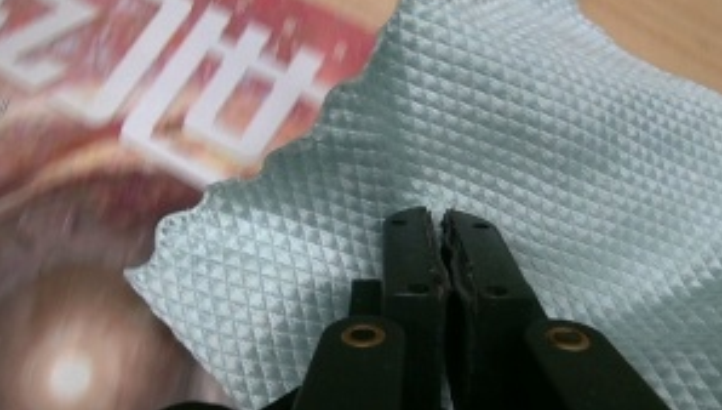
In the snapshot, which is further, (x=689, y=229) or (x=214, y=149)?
(x=214, y=149)

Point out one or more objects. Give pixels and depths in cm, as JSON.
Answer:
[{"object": "cloth", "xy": [609, 190], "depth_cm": 10.3}, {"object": "magazine", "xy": [27, 224], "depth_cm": 12.4}]

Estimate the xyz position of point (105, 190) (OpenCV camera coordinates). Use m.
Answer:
(-0.059, -0.003, 0.125)

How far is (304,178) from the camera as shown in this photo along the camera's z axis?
0.328 feet

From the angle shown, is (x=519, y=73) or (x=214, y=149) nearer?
(x=519, y=73)

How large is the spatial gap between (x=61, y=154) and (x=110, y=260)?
0.030 meters

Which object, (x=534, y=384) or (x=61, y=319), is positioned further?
(x=61, y=319)

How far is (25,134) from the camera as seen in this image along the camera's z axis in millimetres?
131

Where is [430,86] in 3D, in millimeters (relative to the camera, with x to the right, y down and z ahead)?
(13, -23, 102)

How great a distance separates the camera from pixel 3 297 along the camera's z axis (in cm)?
11.9

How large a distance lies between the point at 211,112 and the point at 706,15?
132 millimetres

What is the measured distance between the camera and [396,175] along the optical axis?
0.336ft

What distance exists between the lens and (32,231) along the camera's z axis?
12.3cm

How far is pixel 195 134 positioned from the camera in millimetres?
127

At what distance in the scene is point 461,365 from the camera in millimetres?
76

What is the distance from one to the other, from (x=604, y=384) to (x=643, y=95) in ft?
0.247

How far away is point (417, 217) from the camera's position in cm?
9.5

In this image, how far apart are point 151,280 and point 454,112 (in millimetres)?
66
